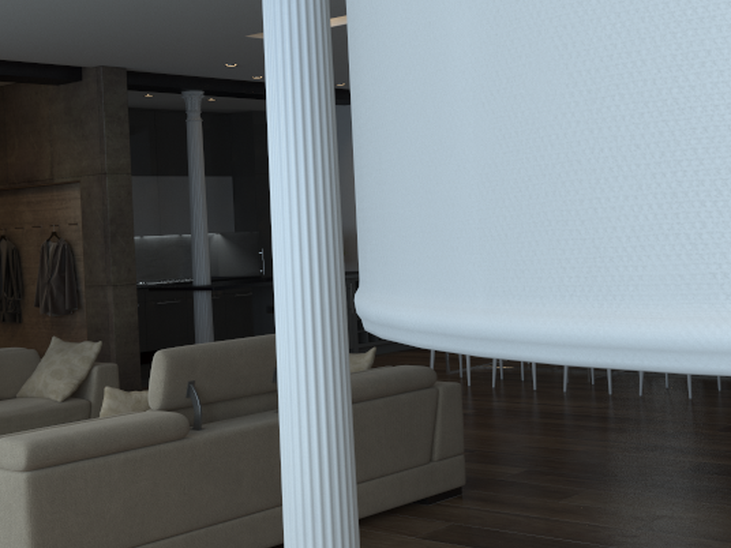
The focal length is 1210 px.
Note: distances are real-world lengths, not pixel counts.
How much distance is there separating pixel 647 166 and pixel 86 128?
11137 mm

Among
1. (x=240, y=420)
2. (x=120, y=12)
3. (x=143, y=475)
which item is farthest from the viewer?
(x=120, y=12)

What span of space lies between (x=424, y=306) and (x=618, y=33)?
14 centimetres

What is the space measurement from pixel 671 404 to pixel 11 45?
5818 mm

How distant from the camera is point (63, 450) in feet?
15.0

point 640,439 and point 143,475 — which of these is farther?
point 640,439

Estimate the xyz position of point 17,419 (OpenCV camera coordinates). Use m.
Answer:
(-2.18, 0.91, 7.77)

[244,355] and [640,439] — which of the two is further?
[640,439]

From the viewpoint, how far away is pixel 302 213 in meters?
2.86

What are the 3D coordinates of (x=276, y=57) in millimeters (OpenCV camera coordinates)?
(-211, -512, 2861)

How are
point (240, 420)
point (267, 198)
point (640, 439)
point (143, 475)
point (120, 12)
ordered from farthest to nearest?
point (267, 198) → point (120, 12) → point (640, 439) → point (240, 420) → point (143, 475)

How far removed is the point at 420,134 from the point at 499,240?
0.06 meters

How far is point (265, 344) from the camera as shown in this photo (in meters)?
5.55

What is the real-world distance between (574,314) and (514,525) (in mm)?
5446

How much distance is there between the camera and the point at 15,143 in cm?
1189

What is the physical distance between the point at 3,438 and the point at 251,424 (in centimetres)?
109

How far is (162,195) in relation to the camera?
48.4 ft

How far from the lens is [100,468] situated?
470cm

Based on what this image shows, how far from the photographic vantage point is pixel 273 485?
17.6 ft

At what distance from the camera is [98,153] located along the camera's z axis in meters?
11.0

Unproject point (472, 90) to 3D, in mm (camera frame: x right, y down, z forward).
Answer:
(36, -62, 404)

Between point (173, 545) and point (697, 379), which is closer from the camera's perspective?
point (173, 545)

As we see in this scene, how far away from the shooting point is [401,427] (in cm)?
599
